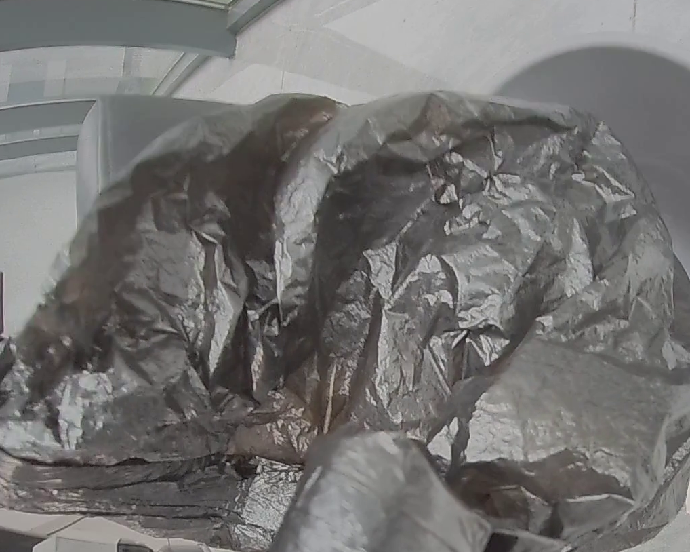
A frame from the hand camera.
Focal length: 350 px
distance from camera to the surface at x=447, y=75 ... 51.3 cm
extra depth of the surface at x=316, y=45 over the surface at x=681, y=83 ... 64.0 cm
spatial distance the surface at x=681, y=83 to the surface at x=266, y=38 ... 109.7 cm
